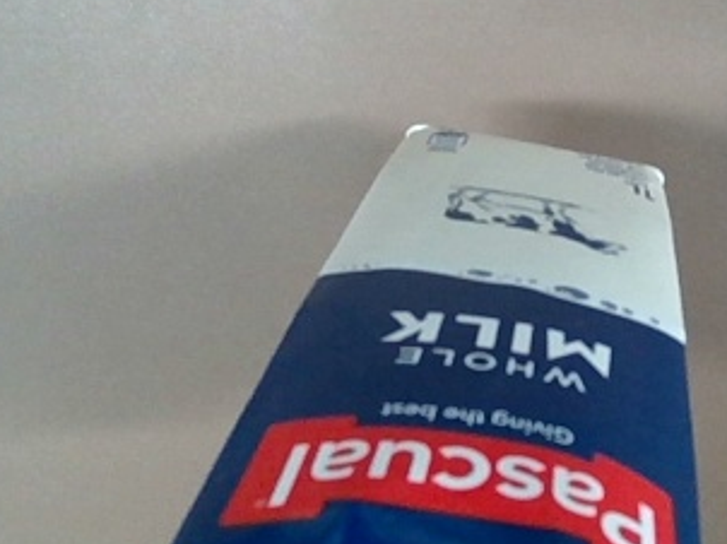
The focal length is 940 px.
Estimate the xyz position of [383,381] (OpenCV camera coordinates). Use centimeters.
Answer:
(0.3, 1.5, 12.5)

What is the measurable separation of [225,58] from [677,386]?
255mm

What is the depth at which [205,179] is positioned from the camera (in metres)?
0.36

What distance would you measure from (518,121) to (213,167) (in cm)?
11.5

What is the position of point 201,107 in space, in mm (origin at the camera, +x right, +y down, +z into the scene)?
(-58, -60, 356)

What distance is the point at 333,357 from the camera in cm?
13.2

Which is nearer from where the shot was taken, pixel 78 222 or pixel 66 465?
pixel 78 222

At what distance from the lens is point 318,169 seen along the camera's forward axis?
14.03 inches

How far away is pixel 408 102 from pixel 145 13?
98mm

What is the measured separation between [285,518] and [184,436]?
0.30 meters

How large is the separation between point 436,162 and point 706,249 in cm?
18.9

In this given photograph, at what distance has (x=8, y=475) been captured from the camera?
0.42 m

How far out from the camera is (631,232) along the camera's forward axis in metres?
0.17

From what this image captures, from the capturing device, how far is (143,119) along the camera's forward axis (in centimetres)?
36.0

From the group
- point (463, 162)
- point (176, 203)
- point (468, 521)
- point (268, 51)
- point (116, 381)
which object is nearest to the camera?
point (468, 521)

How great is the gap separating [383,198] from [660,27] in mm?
188

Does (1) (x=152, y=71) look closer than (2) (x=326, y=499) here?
No

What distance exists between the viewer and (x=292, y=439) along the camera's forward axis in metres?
0.12

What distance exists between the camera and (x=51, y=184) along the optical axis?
0.37 metres

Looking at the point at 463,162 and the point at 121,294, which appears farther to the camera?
the point at 121,294

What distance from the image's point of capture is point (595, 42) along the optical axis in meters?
0.33

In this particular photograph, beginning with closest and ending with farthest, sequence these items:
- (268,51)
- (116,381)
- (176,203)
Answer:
1. (268,51)
2. (176,203)
3. (116,381)

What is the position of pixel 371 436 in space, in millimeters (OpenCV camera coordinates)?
(1, 20, 115)
